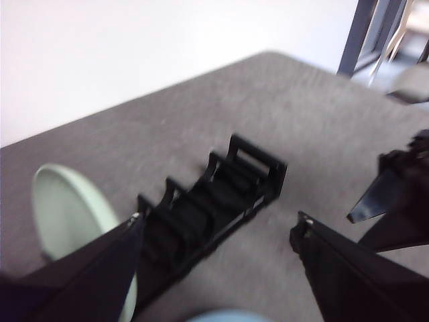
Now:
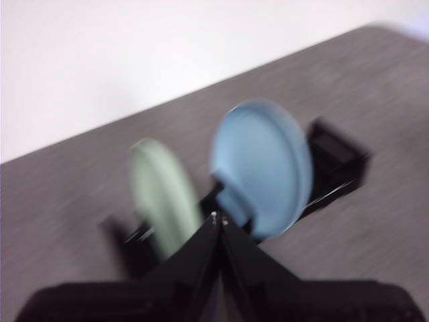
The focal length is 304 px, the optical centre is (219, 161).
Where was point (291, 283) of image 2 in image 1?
on the gripper
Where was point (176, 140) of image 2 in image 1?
[84, 165]
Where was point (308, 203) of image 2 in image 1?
[235, 218]
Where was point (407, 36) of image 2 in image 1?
[297, 62]
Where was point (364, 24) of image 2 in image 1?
[261, 51]
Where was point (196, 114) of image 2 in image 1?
[106, 135]
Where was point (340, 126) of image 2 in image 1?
[253, 142]
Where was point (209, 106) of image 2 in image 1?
[120, 127]
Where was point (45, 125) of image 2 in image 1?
out of view
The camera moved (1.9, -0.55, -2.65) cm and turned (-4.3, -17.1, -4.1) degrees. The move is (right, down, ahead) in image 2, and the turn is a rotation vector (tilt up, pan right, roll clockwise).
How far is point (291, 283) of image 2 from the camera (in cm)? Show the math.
In image 1: it moves with the camera, so can't triangulate
Estimated depth ~ 5.8 cm
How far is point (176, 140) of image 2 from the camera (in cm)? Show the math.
In image 1: (84, 165)
Lens distortion: small
Without the rotation = (84, 165) rotated by (4.3, 17.1, 4.1) degrees = (183, 137)
Disparity in x = 183 - 176 = 7 px, too small to triangulate
Estimated depth ~ 67.6 cm
